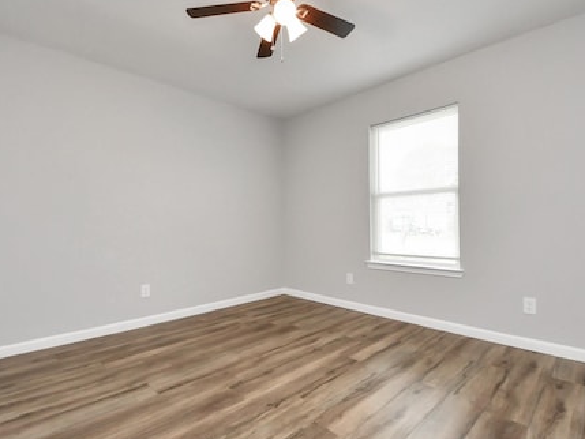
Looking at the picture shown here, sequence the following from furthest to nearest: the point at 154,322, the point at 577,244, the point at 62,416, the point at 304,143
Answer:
the point at 304,143, the point at 154,322, the point at 577,244, the point at 62,416

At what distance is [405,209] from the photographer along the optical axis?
11.3 ft

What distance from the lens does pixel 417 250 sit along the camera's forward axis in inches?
131

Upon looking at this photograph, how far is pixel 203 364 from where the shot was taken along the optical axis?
2.35 metres

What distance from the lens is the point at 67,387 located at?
2.04 meters

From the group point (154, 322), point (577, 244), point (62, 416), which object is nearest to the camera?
point (62, 416)

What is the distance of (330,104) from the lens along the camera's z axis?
4.05 metres

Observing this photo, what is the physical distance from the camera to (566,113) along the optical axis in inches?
94.3

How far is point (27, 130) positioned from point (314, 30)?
2423mm

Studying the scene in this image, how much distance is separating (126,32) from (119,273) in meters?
2.08

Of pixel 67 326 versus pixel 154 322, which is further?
pixel 154 322

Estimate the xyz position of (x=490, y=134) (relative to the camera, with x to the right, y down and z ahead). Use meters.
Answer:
(1.68, -0.72, 2.76)

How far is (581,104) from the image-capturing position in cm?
234

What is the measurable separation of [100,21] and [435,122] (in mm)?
2962

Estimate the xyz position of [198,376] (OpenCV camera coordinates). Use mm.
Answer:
(-629, 1054, 2164)

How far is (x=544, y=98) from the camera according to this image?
8.18ft

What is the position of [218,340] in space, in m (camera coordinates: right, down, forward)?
(-0.64, 1.06, 2.84)

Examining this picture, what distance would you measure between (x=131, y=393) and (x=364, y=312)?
2435mm

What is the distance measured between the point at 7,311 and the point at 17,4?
2211mm

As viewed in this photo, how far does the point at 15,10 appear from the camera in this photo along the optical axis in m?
2.25

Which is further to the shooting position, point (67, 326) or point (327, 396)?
point (67, 326)

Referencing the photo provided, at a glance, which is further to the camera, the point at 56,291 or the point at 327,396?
the point at 56,291

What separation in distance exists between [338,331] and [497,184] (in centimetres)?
187
